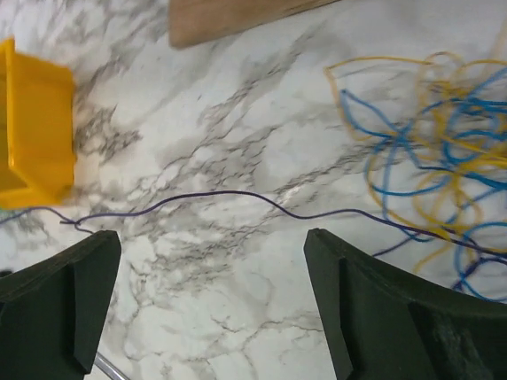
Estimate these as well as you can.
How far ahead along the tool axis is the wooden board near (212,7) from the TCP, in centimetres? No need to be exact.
roughly 24 cm
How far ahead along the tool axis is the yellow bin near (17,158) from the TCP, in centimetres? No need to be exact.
roughly 18 cm
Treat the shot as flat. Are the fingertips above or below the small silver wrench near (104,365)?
above
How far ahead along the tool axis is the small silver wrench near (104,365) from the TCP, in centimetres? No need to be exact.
roughly 2 cm
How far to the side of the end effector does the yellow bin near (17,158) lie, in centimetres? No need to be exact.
21 cm to the left
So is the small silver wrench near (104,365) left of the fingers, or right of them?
left
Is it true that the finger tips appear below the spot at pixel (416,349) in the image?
no
